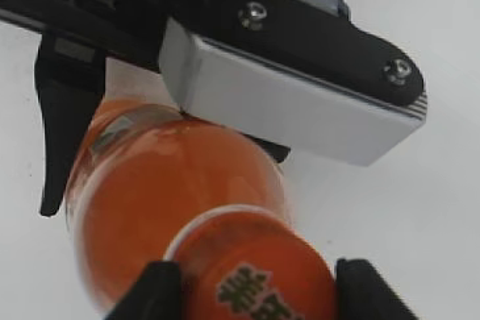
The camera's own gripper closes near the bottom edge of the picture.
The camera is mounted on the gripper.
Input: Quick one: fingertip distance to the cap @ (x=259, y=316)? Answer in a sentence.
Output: Distance from the claw tips to the cap @ (x=259, y=316) is estimated at 1.3 cm.
